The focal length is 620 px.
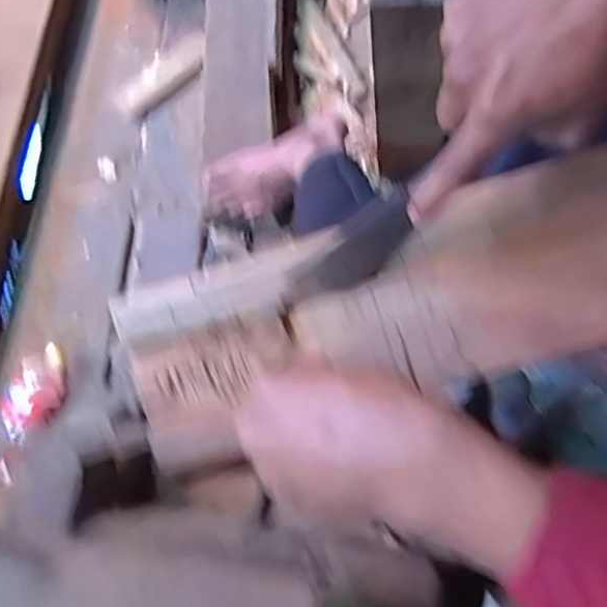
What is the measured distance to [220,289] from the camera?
16.51 inches

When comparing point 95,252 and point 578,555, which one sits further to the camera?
point 95,252

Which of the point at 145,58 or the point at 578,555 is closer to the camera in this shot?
the point at 578,555

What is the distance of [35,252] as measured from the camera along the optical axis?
1.042 metres

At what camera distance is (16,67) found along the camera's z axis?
1.044 meters

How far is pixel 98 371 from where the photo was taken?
1003mm

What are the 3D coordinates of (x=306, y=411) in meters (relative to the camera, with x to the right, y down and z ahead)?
(0.003, 0.049, 0.300)

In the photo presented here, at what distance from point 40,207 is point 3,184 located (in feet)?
0.220

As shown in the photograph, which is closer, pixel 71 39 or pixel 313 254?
pixel 313 254

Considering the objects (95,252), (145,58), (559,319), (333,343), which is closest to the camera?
(559,319)

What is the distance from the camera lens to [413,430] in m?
0.278

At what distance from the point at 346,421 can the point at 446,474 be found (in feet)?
0.167

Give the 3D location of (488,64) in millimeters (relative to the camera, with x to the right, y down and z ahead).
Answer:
(86, -111, 269)

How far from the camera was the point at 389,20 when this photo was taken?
0.525 meters

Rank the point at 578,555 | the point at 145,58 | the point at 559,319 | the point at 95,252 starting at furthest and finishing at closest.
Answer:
the point at 145,58
the point at 95,252
the point at 559,319
the point at 578,555

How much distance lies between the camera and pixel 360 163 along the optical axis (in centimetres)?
99.8

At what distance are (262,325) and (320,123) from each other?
1.694 ft

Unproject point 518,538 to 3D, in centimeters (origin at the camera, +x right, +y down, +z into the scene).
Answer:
(8.6, 9.2, 25.1)

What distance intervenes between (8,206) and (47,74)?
232mm

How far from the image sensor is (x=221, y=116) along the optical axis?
900 mm

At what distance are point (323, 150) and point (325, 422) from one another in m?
0.518

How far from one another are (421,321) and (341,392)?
112 millimetres

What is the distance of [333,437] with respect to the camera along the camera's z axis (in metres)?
0.292
